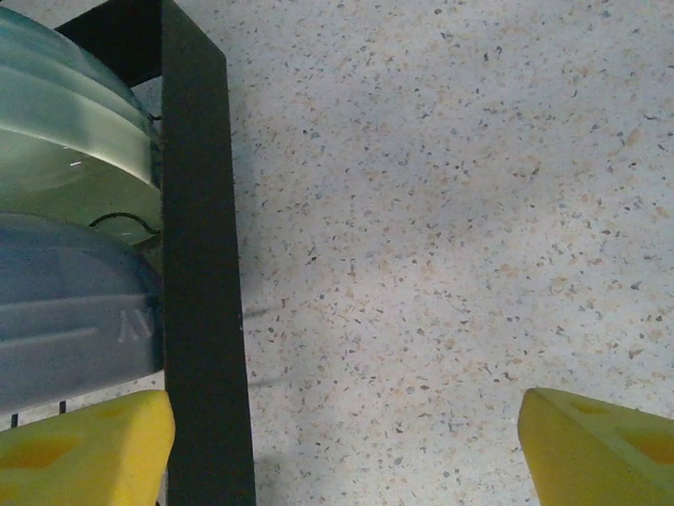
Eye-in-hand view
- depth of point (479, 176): 191 mm
- viewer distance to point (444, 193): 195 mm
- closest between point (309, 242) and point (142, 268): Point (142, 268)
- deeper object, point (393, 324) vs point (178, 277): Point (393, 324)
- distance from point (479, 176) to point (309, 242): 90 mm
- point (479, 375) z-depth: 175 mm
- Euclidean distance point (178, 277) to point (142, 268): 15 mm
